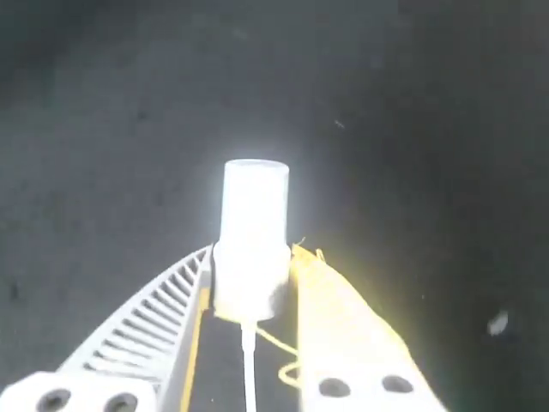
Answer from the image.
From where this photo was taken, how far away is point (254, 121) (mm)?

approx. 269 millimetres

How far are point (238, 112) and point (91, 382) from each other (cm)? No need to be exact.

approx. 22 centimetres

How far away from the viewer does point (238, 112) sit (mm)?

approx. 272 millimetres

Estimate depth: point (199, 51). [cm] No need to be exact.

approx. 28 centimetres

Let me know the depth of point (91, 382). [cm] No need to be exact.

approx. 7 centimetres

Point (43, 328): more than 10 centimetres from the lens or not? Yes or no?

yes

